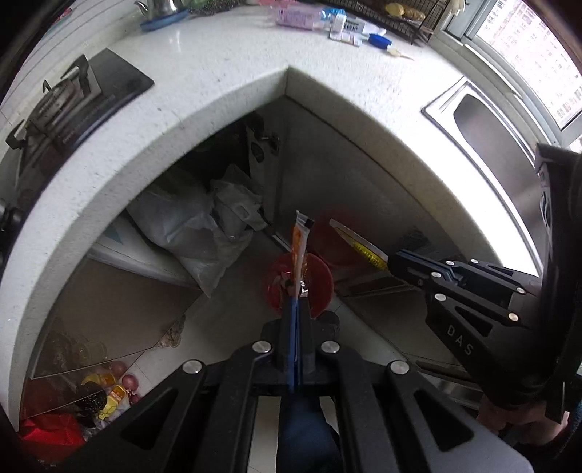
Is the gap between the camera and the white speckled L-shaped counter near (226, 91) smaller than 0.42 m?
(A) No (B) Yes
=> (B)
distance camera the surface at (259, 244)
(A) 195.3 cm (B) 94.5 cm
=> (B)
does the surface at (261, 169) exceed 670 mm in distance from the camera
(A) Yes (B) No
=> (B)
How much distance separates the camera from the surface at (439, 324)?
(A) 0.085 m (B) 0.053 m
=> (A)
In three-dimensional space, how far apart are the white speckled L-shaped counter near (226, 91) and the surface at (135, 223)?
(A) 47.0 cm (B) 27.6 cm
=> (A)
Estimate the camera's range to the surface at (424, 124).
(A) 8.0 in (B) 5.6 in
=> (A)
